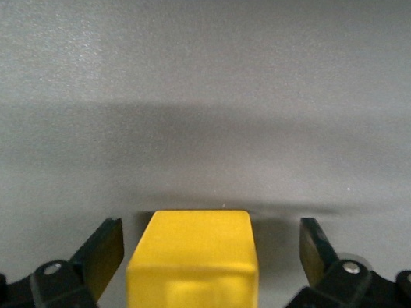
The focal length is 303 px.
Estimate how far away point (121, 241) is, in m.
0.151
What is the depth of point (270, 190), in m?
0.158
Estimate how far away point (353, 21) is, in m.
0.148
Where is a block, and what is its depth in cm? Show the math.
Pixel: (193, 257)
Endpoints: (131, 259), (257, 259)
Size in pixels = 257 − 131 = 126 px
Actual size ≈ 4.8 cm
Depth = focal length × actual size ÷ size in pixels = 303 × 4.8 ÷ 126 = 11.5 cm
